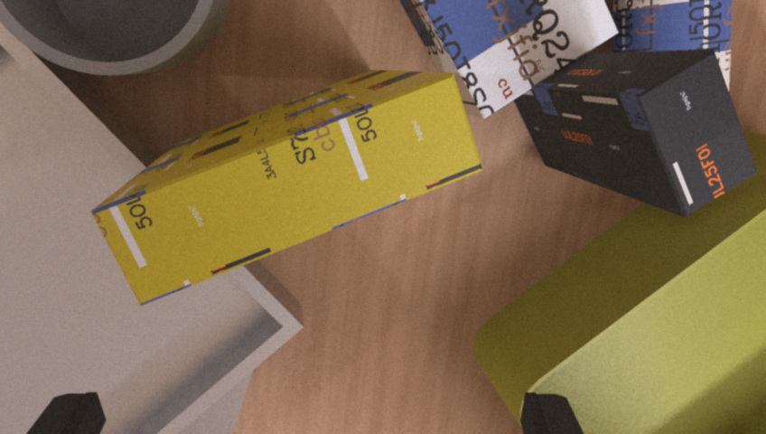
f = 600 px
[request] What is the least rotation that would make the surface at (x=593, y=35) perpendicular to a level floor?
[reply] About 90 deg.
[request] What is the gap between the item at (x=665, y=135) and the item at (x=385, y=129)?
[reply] About 58 mm.
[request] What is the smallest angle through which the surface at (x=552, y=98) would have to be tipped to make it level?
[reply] About 90 deg.
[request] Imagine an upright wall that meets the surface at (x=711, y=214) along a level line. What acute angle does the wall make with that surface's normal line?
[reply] About 90 deg.
